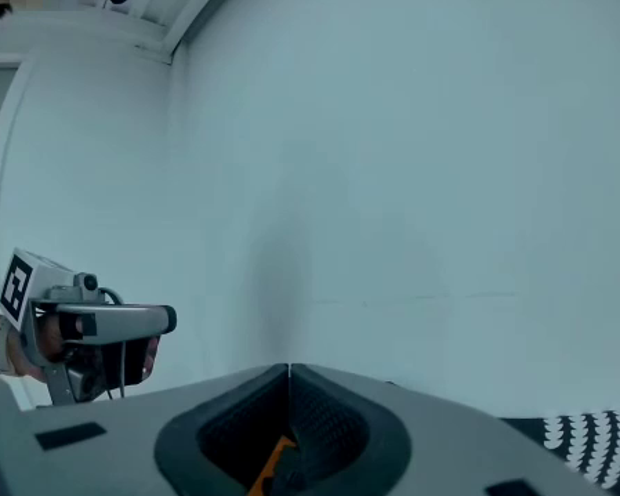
The z-distance from the camera to point (425, 120) is 0.392m.
Checking point (214, 185) against point (380, 310), the one with less depth is point (380, 310).
The camera sees point (327, 299) at a depth of 0.550m.
In this image, the depth of point (283, 333) is roughly 0.637m.
In this image, the depth of point (367, 94) is roughly 0.459m.
The estimated depth of point (129, 84) from the camera is 0.786m.
